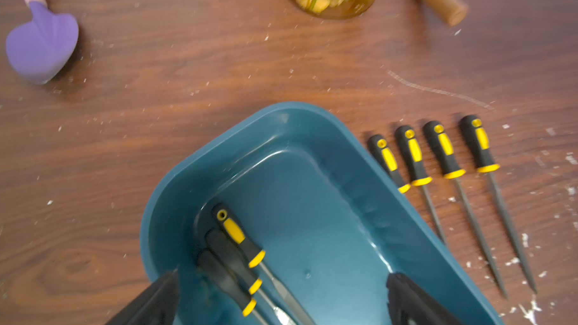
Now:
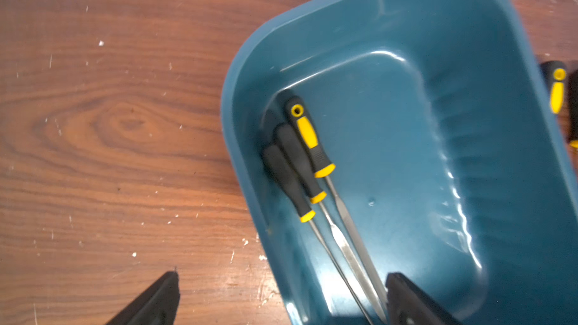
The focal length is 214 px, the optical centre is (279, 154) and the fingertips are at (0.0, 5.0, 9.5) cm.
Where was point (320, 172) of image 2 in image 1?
[253, 261]
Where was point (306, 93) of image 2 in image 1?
[231, 196]
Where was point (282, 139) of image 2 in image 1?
[212, 244]
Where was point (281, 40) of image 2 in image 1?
[192, 171]
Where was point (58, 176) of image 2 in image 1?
out of view
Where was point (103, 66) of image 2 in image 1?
[51, 221]
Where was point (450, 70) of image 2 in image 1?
[328, 154]
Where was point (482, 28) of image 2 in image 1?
[330, 133]
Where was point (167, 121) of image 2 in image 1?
[112, 253]
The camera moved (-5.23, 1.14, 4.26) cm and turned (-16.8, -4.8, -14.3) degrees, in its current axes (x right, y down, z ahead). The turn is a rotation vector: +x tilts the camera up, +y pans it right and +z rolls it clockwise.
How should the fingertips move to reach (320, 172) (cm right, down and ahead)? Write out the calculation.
Match in image 1: (253, 261)
Lens distortion: small
Without the rotation = (253, 261) rotated by (16.8, 4.8, 14.3) degrees = (257, 184)
Parallax in x = 257 - 320 = -63 px
Pixels from centre = 257 - 279 = -22 px
Depth = (focal length · move right - pixels from centre · move ahead) / parallax = (214 · (-5.23) - (-22) · 4.26) / (-63) = (-1119.22 - (-93.72)) / (-63) = -1025.5 / (-63) = 16.3 cm
Right of the camera ≈ 3.1 cm
Down from the camera ≈ 1.2 cm
From the fingertips = (right, down, depth) - fingertips = (3.1, 1.2, 16.3) - (0.0, 5.0, 9.5) = (3.1, -3.8, 6.8) cm
Between the fingers? no
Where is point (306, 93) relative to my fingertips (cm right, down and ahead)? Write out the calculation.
Match in image 1: (231, 196)
Lens distortion: small
Without the rotation = (231, 196) rotated by (16.8, 4.8, 14.3) degrees = (249, 122)
Parallax in x = 249 - 306 = -57 px
Pixels from centre = 249 - 279 = -30 px
Depth = (focal length · move right - pixels from centre · move ahead) / parallax = (214 · (-5.23) - (-30) · 4.26) / (-57) = (-1119.22 - (-127.8)) / (-57) = -991.42 / (-57) = 17.4 cm
Right of the camera ≈ 2.3 cm
Down from the camera ≈ -4.7 cm
From the fingertips = (right, down, depth) - fingertips = (2.3, -4.7, 17.4) - (0.0, 5.0, 9.5) = (2.3, -9.7, 7.9) cm
Between the fingers? no
